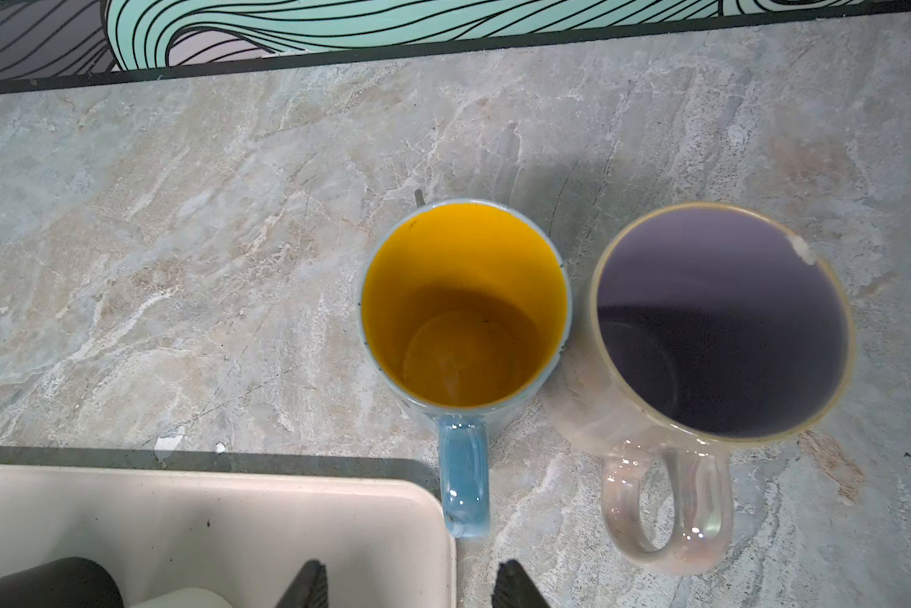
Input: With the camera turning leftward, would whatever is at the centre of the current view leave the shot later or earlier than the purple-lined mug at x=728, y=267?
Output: Later.
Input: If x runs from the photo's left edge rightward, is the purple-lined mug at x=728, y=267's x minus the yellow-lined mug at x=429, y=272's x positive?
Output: Yes.
